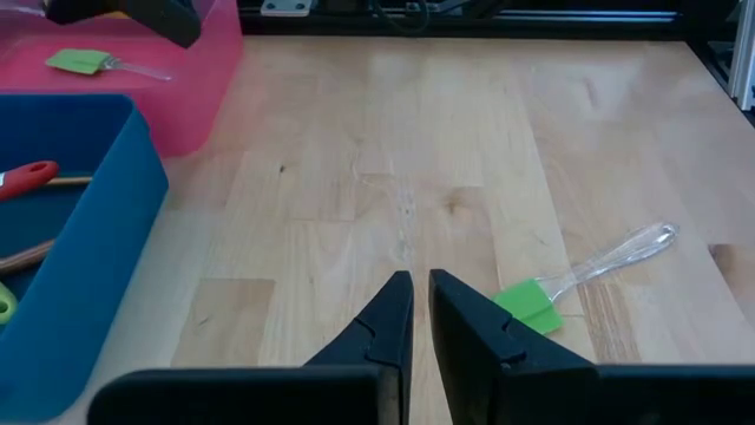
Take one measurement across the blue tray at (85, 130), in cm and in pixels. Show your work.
True size ~ 17.5 cm
Edges: (83, 96), (83, 387)
Size in the image = 387 - 96 = 291 px
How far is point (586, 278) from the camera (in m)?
0.235
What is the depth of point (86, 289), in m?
0.197
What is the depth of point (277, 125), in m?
0.318
